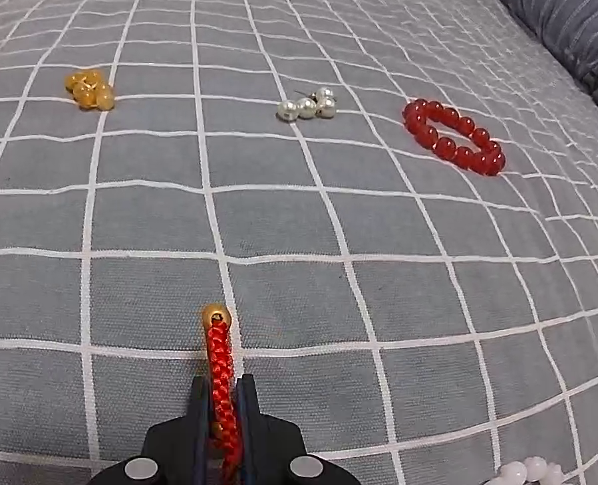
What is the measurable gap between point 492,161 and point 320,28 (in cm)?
19.8

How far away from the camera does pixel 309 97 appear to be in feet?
0.79

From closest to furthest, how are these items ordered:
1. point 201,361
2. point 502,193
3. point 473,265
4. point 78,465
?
point 78,465 < point 201,361 < point 473,265 < point 502,193

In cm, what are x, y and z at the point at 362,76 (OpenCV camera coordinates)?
(5.1, -12.4, 28.6)

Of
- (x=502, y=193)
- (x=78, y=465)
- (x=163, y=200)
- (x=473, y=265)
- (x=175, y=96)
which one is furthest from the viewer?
(x=502, y=193)

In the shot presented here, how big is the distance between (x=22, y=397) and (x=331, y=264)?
4.72 inches

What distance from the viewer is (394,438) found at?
127 millimetres

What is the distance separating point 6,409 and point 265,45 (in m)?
0.28

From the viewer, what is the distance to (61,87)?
193 millimetres

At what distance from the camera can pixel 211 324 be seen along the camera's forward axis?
12.0cm

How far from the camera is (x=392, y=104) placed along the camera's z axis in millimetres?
267

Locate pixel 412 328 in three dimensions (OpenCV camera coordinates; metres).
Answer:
(0.045, 0.032, 0.152)

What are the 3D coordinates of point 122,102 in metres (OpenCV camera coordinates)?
(-0.090, -0.077, 0.195)

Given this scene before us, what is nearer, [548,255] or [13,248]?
[13,248]

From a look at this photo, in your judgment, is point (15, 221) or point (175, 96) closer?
point (15, 221)

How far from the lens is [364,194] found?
189 millimetres

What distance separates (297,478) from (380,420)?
0.07m

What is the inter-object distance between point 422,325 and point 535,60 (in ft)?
2.28

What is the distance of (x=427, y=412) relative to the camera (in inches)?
5.32

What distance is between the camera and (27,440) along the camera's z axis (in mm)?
89

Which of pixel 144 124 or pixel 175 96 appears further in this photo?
pixel 175 96

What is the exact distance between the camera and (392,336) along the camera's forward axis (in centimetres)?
14.8

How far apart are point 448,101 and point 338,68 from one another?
0.10 m
